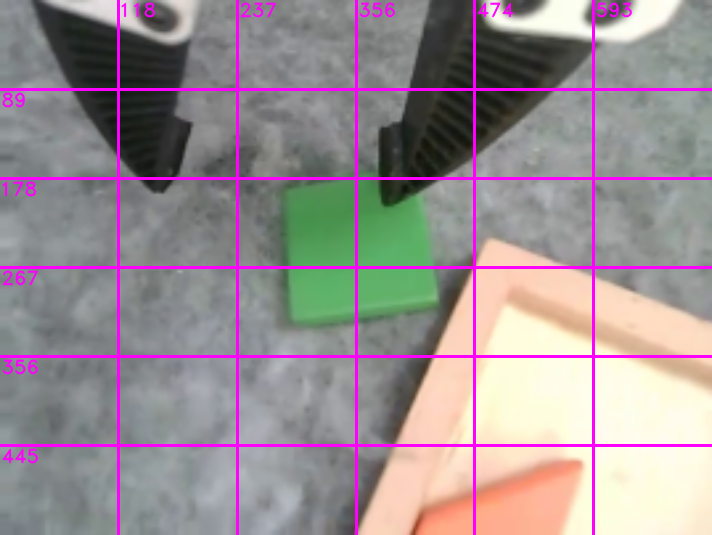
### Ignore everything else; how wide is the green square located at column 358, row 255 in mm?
36

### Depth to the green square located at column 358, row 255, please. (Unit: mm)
121

